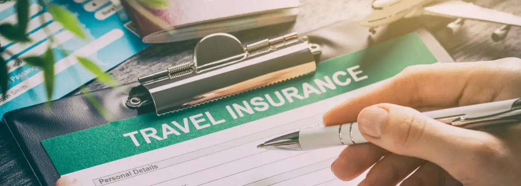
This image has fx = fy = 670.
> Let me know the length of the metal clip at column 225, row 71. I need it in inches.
Best guess, 4.5 inches.
